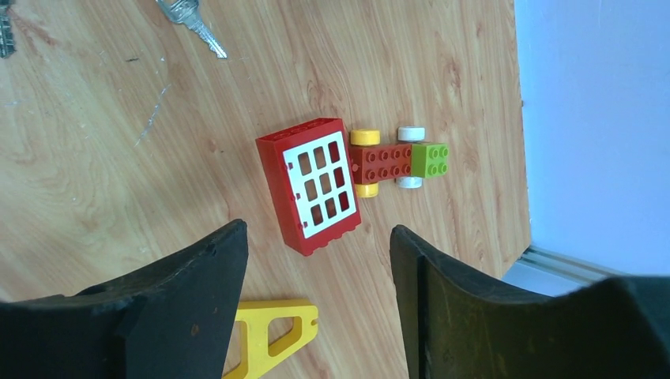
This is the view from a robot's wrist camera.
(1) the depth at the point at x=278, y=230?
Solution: 11.5 in
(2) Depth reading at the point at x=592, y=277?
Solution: 22.6 in
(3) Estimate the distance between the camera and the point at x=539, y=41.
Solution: 18.4 in
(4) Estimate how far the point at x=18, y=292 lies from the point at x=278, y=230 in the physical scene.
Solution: 6.6 in
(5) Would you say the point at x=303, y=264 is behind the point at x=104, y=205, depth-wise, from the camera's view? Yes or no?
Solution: yes
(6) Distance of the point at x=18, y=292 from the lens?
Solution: 7.6 in
